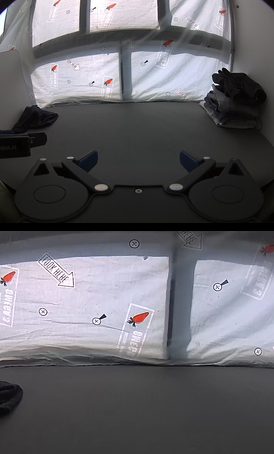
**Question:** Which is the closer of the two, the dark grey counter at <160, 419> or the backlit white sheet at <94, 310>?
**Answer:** The dark grey counter

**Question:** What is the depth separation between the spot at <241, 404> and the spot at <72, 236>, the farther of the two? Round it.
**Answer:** 13 centimeters

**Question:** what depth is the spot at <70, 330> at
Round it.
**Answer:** 93 centimeters

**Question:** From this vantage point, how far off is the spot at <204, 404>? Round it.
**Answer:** 67 centimeters

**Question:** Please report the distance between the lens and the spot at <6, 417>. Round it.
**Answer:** 61 centimeters

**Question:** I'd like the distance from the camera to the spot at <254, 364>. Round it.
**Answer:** 92 centimeters

